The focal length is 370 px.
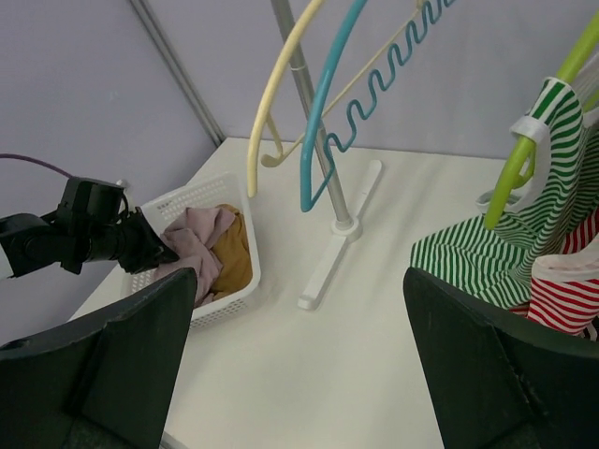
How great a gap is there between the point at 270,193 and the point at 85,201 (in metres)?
0.435

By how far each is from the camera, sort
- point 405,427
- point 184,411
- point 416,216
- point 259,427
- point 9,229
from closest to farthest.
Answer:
point 9,229
point 405,427
point 259,427
point 184,411
point 416,216

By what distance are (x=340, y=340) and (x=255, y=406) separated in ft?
0.540

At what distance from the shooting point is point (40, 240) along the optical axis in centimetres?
45.2

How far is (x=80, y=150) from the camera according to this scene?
806 millimetres

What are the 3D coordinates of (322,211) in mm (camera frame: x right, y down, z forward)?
(41, -36, 786)

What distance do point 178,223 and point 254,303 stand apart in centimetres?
22.0

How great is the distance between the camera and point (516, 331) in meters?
0.081

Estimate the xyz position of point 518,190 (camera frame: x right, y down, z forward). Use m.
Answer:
(0.198, -0.035, 0.335)

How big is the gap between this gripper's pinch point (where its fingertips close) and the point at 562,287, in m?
0.291

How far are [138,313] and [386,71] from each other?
0.708 metres

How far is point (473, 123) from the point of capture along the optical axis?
0.697m

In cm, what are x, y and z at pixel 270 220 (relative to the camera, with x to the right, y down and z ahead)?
(-7.4, -1.8, 81.9)

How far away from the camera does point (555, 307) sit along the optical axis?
336 mm

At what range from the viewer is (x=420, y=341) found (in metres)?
0.130

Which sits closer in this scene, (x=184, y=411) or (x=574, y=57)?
(x=574, y=57)

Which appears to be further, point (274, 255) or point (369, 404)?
point (274, 255)

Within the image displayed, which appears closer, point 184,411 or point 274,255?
point 184,411

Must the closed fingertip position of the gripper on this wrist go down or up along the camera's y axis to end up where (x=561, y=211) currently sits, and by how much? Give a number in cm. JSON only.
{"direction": "up", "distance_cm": 3.4}

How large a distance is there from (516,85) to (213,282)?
63.2 centimetres

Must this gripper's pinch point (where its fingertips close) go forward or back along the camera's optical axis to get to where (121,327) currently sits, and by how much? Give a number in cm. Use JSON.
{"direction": "back", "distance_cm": 6.0}

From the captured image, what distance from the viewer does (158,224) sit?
0.840 meters

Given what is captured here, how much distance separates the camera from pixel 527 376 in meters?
0.068

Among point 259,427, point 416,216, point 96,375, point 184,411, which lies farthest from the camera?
point 416,216

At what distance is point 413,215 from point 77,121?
0.738 metres

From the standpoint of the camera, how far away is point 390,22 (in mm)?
620

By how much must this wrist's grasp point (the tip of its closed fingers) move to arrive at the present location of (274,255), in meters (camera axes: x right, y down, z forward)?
(-0.056, 0.036, 0.598)
